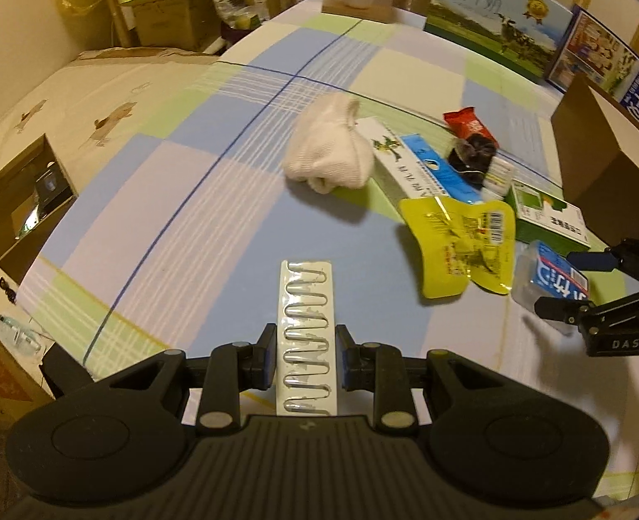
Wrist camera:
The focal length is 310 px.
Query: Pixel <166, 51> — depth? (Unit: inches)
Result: around 33.2 inches
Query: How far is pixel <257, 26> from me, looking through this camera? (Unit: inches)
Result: around 33.4 inches
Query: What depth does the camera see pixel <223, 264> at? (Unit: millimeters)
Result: around 226 millimeters
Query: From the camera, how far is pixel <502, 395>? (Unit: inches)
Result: around 2.5 inches
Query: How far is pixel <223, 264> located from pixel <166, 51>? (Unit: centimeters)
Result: around 109.5 centimeters
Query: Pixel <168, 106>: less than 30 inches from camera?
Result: yes
